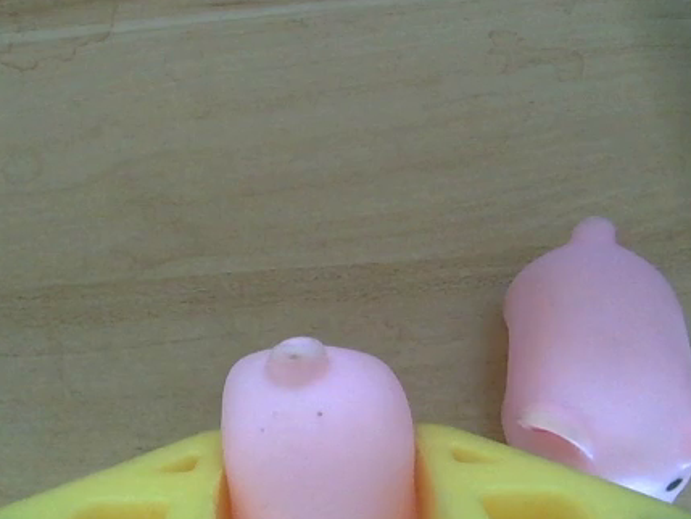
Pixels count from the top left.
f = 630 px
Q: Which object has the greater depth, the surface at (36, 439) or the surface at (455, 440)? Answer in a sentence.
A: Measured from the camera, the farther of the surface at (36, 439) and the surface at (455, 440) is the surface at (36, 439).
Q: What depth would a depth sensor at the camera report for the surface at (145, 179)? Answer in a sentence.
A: The photo places the surface at (145, 179) at a depth of 141 mm.
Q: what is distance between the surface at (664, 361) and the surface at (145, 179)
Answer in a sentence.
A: distance from the surface at (664, 361) to the surface at (145, 179) is roughly 109 mm
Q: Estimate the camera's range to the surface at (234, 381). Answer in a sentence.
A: Relative to the camera, the surface at (234, 381) sits at a depth of 88 mm.
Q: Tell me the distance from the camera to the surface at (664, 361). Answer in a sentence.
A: In this image, the depth of the surface at (664, 361) is roughly 98 mm.
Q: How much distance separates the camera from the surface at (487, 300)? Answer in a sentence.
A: Relative to the camera, the surface at (487, 300) sits at a depth of 129 mm.
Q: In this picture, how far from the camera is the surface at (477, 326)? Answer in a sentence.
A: The camera sees the surface at (477, 326) at a depth of 127 mm.
